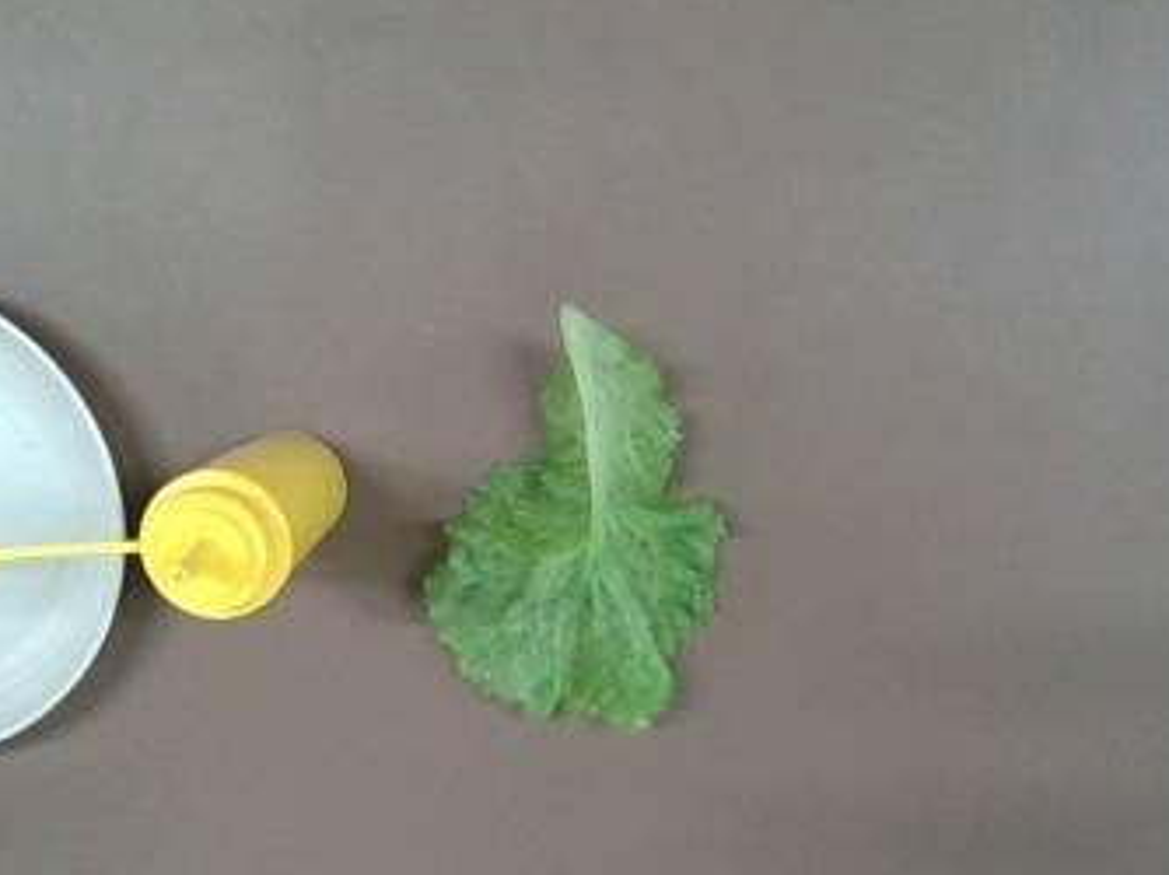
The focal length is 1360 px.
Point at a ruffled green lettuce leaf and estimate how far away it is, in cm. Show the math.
Position in the image: (579, 547)
Edges: (508, 705), (671, 403)
Size in pixels = sqrt((671 - 508)**2 + (705 - 403)**2) = 343 px
Actual size ~ 14.1 cm
Depth = focal length * actual size / size in pixels = 1360 * 14.1 / 343 = 55.9 cm
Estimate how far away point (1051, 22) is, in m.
0.52
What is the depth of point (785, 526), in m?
0.56
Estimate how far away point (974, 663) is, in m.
0.57
